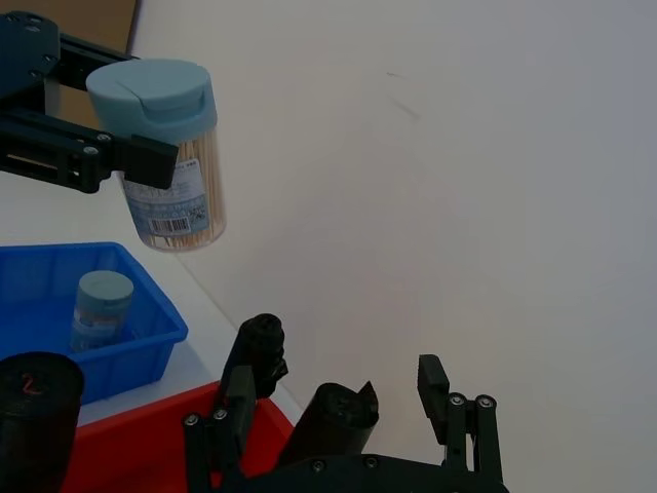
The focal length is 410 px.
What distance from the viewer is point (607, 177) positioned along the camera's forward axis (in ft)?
0.913

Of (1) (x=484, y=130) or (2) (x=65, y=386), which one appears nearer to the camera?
(2) (x=65, y=386)

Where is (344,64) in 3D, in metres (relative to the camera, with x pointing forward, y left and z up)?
(0.420, -0.019, 0.191)

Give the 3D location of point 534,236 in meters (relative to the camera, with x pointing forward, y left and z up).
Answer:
(0.310, -0.161, 0.008)

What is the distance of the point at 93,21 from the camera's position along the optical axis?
0.625 metres

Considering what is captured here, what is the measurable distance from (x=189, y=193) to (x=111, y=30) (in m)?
0.633

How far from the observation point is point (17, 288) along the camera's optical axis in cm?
43.0

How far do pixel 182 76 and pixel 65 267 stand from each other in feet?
1.267

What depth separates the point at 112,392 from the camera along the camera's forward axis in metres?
0.393

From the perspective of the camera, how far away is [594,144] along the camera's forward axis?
0.924 feet

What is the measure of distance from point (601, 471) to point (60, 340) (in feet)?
1.639

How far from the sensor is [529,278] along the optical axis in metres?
0.314

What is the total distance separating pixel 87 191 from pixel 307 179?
0.321 meters

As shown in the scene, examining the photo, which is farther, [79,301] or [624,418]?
[79,301]

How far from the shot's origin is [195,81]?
0.538ft

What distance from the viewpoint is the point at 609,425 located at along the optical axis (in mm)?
284

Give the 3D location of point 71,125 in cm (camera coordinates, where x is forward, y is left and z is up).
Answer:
(14.7, 9.3, 4.4)

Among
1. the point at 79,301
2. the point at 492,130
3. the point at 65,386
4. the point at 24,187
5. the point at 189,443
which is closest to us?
the point at 189,443

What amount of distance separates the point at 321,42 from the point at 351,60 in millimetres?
49

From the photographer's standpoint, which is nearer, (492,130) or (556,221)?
(556,221)

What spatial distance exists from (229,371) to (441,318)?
19.0 centimetres

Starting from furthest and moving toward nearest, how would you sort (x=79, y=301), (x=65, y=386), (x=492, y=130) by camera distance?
1. (x=79, y=301)
2. (x=492, y=130)
3. (x=65, y=386)

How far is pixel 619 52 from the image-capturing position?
0.888ft
